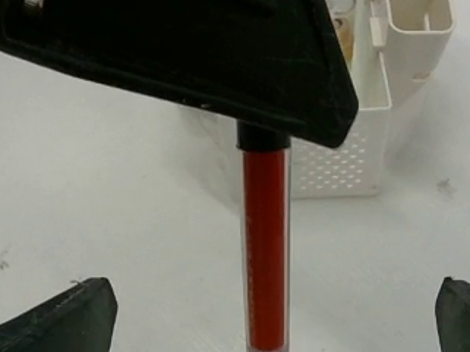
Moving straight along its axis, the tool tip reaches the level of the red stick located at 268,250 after 0.3 inches.
